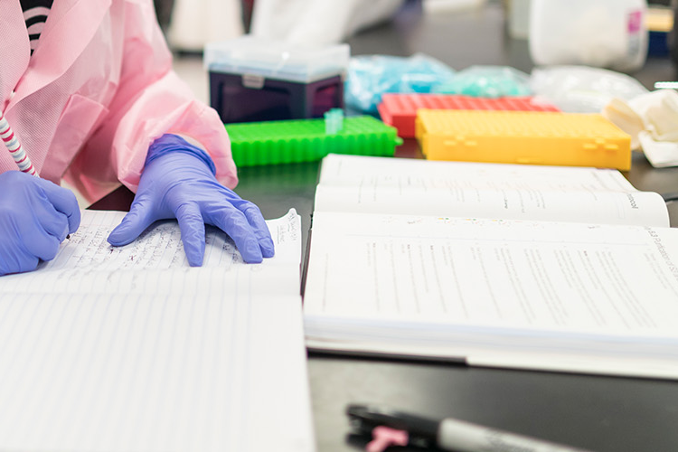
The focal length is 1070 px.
Depth reading at the plastic bag at 582,87? Answer in m.
Approx. 1.25m
